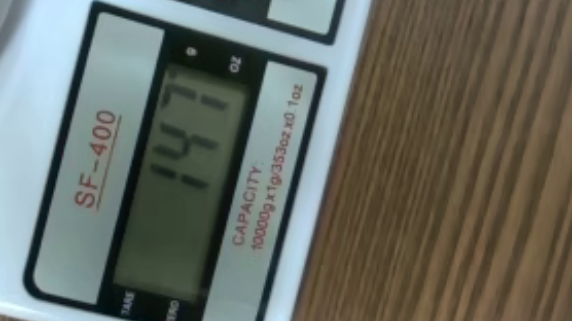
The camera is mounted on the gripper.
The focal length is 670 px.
Q: What's the physical length of the display seen at <204, 99>? Tell me briefly.
A: It measures roughly 2.0 in.
Q: Planning a pinch grasp: is the display seen at <204, 99> narrower than the 2 in finger gap?
A: Yes.
Q: Give the depth of the scale seen at <62, 177> relative to the camera. Tell me briefly.
A: Roughly 5.9 in.
